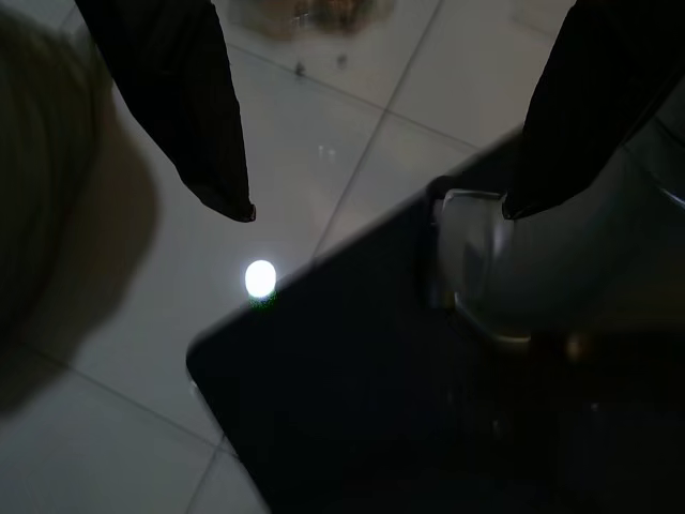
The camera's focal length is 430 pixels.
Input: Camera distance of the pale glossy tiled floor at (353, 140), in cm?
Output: ~69.2 cm.
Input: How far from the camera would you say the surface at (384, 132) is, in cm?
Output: ~69.1 cm.
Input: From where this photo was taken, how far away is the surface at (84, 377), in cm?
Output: ~67.3 cm.
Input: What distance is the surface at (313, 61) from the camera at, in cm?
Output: ~70.8 cm.
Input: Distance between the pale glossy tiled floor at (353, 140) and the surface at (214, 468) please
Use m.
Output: ~0.543 m.
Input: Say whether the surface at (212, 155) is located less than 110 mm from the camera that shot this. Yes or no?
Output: Yes.
